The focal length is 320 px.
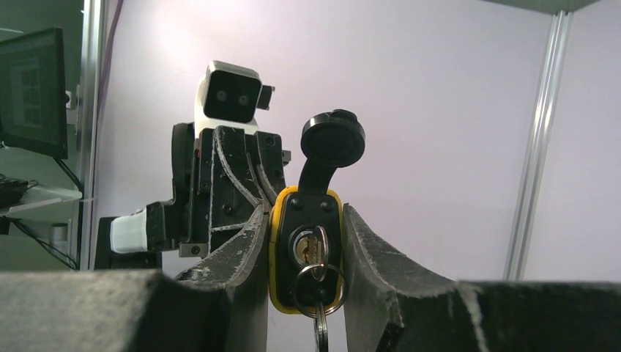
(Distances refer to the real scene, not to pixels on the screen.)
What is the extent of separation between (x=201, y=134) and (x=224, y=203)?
5.4 centimetres

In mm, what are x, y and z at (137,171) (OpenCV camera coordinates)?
(-374, -9, 668)

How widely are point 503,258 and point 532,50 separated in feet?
1.696

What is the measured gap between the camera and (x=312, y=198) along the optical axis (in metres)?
0.124

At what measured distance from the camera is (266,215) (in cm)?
12.8

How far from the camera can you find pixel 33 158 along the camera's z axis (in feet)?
2.134

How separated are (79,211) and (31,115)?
201mm

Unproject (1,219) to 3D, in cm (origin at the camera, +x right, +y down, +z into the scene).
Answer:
(-62.7, 8.7, 63.0)

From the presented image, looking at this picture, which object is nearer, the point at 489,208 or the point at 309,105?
the point at 309,105

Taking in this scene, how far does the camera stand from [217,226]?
0.680 feet

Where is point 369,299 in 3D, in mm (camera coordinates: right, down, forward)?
(6, 13, 33)

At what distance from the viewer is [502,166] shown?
0.777 meters

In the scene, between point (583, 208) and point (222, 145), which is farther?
point (583, 208)

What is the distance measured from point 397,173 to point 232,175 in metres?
0.600

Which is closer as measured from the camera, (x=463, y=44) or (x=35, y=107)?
(x=35, y=107)

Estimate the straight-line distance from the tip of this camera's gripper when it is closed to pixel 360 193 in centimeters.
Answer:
60.2

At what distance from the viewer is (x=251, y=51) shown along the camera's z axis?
26.22 inches

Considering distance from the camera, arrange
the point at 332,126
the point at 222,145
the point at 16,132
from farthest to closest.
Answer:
the point at 16,132, the point at 222,145, the point at 332,126

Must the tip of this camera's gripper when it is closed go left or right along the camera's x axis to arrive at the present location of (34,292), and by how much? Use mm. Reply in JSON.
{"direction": "left", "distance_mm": 28}

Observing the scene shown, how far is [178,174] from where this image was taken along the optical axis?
0.318 m

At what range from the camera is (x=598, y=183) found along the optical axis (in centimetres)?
64.0

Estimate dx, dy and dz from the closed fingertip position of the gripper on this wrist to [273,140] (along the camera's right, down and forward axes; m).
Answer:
(-0.029, -0.044, 0.091)

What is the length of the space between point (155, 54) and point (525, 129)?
865 millimetres

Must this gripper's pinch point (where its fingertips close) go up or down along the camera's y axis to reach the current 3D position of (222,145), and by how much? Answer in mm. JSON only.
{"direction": "up", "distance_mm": 38}

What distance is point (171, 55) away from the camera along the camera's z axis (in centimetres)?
64.5

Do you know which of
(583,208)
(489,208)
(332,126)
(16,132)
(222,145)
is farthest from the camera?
(489,208)

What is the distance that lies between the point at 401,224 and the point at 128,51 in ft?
2.318
